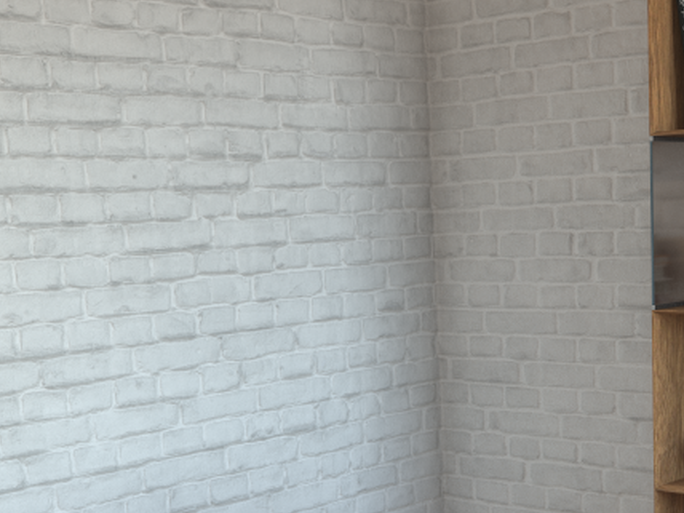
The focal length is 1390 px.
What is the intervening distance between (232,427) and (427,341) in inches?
31.8

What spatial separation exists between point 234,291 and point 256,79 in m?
0.55

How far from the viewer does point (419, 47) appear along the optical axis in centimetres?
418

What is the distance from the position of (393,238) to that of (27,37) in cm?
128

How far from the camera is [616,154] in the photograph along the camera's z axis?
3771 mm

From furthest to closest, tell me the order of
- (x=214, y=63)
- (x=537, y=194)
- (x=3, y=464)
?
(x=537, y=194) > (x=214, y=63) > (x=3, y=464)

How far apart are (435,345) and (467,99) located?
2.40ft

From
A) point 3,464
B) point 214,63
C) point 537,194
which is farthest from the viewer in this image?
point 537,194

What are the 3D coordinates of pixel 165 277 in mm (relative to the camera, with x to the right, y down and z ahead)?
(-433, 55, 3485)

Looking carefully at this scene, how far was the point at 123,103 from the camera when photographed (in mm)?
3410

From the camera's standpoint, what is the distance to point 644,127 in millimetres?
3707

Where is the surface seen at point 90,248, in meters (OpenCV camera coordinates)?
(-0.59, -0.01, 3.33)

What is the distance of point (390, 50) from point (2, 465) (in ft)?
5.53

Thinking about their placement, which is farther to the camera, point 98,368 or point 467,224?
point 467,224

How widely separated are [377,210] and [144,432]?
1023mm

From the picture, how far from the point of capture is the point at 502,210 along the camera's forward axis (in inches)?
159

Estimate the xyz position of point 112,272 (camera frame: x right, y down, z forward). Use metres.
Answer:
(-0.54, 0.04, 3.37)

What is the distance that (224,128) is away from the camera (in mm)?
3634

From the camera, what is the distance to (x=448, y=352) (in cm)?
421

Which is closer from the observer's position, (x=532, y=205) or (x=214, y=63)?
(x=214, y=63)

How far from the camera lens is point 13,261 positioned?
3.18 meters

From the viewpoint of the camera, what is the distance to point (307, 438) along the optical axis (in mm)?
3823
